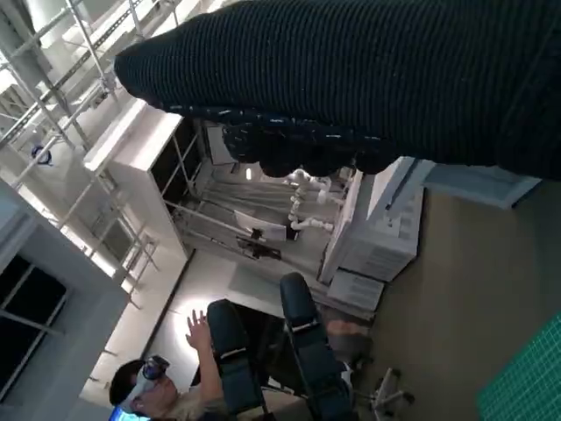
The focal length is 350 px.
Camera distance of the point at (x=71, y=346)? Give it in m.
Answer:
Estimated at 2.99 m.
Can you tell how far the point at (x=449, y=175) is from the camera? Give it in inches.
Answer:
It's roughly 76 in from the lens.
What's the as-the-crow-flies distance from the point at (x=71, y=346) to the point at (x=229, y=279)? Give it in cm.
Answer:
It's about 200 cm.
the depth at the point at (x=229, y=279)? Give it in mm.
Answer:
Close to 4633 mm.
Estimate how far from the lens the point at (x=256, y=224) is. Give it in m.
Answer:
The point at (x=256, y=224) sits about 3.69 m away.
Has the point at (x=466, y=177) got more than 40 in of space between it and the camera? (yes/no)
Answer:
yes
